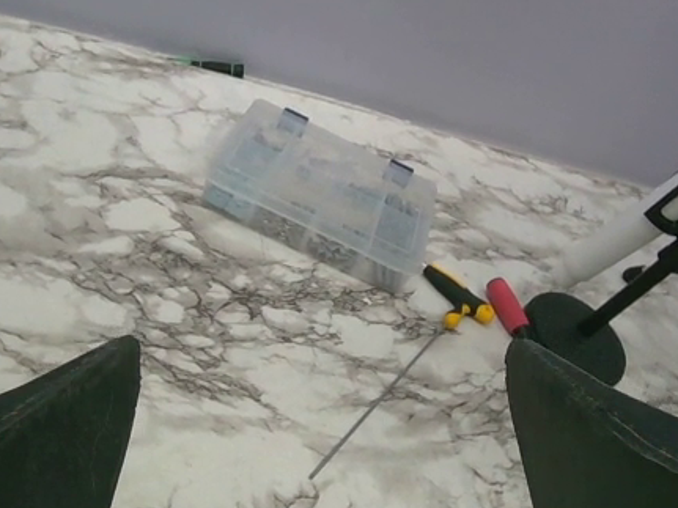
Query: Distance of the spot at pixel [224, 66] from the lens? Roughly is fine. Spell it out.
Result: Seventy centimetres
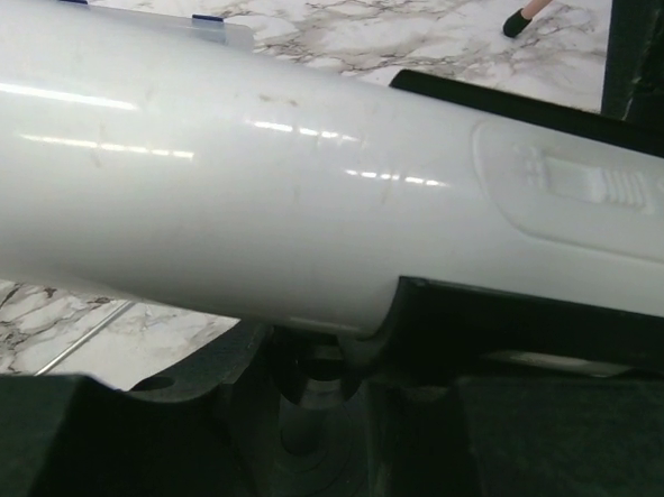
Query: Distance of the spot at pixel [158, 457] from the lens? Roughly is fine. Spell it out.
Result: Four centimetres
